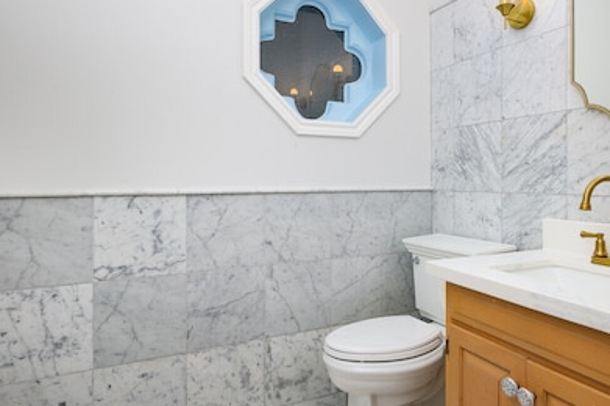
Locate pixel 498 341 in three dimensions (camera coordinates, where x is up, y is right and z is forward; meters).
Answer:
(-0.40, 0.56, 1.24)

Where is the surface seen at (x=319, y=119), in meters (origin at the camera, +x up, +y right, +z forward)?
(0.42, 0.08, 2.16)

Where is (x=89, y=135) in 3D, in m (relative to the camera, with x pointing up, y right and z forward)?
(0.27, -0.83, 1.83)

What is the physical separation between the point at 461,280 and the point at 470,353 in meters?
0.23

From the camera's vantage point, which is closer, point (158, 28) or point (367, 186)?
point (158, 28)

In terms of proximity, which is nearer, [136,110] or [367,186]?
[136,110]

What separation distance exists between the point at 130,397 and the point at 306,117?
4.60ft

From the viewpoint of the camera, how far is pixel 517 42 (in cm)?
178

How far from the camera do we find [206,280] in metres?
1.99

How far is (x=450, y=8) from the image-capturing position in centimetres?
218

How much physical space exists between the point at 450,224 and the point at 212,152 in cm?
125

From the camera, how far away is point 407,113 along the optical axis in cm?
232

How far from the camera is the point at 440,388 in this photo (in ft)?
6.34

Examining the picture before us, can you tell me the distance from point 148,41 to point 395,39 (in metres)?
1.21

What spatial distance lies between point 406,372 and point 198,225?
104cm

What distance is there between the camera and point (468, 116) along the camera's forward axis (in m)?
2.08

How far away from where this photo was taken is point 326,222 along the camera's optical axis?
2167mm

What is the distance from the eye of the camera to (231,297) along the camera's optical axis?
203 cm

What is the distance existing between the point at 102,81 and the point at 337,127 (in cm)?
103

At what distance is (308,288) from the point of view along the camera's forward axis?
2.15m
